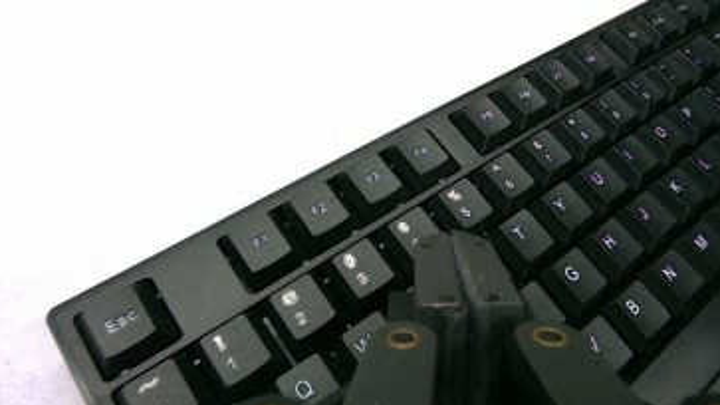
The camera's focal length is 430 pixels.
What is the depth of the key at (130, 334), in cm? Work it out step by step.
Real size ≈ 1.8 cm
Opposite edges: (109, 296), (144, 358)
Apparent size = √((144 − 109)² + (358 − 296)²) = 71 px
Distance from the camera = focal length × real size ÷ apparent size = 430 × 1.8 ÷ 71 = 10.9 cm
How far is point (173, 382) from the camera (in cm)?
10.1
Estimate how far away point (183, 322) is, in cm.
10.9
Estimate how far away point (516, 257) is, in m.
0.129
